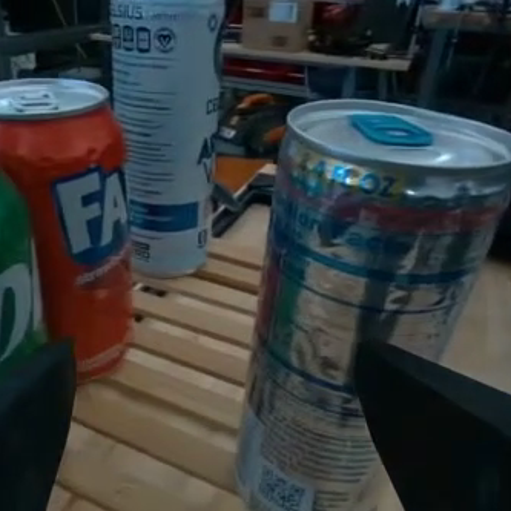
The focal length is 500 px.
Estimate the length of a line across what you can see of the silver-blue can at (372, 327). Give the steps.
Physical size ≈ 4.8 cm
Edges: (260, 298), (447, 347)
Apparent size = √((447 - 260)² + (347 - 298)²) = 193 px
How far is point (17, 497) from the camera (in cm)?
7.3
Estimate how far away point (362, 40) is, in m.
2.733
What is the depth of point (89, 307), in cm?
20.1
